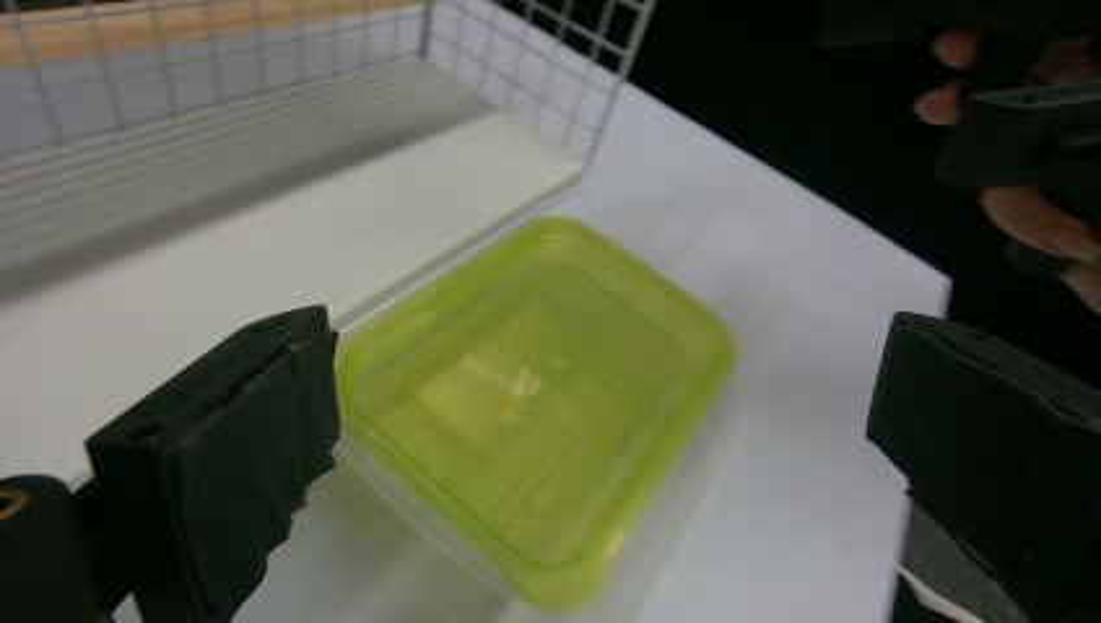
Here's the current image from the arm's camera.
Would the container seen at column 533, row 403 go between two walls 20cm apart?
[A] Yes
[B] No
A
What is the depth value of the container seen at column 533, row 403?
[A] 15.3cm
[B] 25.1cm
B
